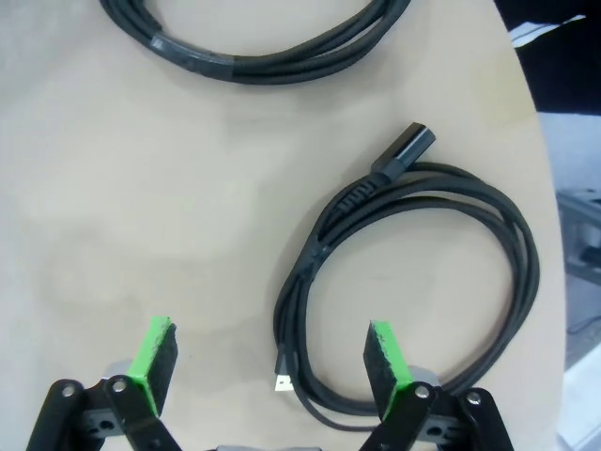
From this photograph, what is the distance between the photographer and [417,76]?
0.154m

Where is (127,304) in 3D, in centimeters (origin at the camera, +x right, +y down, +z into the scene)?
(-10.0, 4.2, 17.7)

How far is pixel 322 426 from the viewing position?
211 mm

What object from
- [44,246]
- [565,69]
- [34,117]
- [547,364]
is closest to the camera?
[34,117]

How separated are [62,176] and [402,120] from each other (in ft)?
0.604

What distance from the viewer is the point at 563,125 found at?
1.013 m

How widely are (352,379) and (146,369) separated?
144mm

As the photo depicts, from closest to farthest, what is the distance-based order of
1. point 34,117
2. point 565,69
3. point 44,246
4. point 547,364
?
point 34,117
point 44,246
point 547,364
point 565,69

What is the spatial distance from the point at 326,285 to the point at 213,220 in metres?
0.068

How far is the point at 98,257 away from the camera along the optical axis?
16.8 centimetres

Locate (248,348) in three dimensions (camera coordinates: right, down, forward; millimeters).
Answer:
(-30, 67, 189)

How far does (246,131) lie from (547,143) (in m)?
1.336

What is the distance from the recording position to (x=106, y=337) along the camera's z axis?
183 mm

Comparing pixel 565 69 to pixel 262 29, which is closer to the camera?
pixel 262 29

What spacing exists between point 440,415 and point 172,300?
0.148 meters

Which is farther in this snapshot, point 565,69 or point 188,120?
point 565,69

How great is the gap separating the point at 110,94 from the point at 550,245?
280 mm

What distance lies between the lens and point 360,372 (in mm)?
199

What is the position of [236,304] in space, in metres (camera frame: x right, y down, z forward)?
(-0.035, 0.039, 0.181)

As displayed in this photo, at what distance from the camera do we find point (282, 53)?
0.447 ft

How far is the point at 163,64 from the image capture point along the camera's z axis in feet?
0.474

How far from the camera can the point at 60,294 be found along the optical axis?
173 millimetres

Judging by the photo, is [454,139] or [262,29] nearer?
[262,29]
